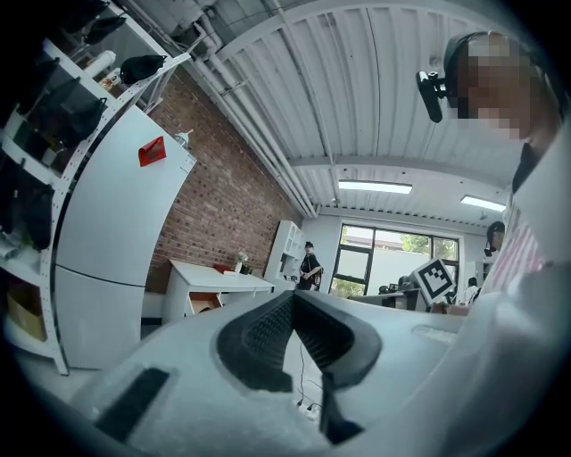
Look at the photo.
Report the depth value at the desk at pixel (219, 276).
roughly 1.3 m
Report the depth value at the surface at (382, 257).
roughly 3.1 m
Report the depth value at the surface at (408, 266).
roughly 2.7 m
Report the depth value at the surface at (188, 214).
roughly 1.2 m
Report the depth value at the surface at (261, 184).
roughly 2.2 m
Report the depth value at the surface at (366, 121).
roughly 1.3 m
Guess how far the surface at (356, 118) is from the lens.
roughly 1.3 m
